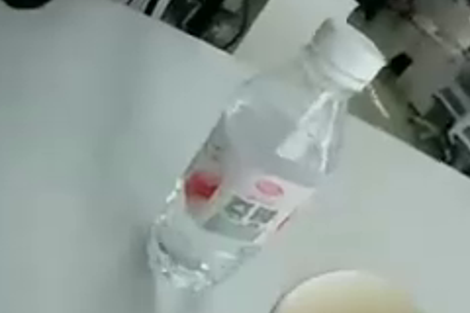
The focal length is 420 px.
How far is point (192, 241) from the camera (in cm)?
21.2
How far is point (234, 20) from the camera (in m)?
2.039
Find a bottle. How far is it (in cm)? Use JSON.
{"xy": [271, 147], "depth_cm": 18.1}
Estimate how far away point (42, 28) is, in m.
0.351
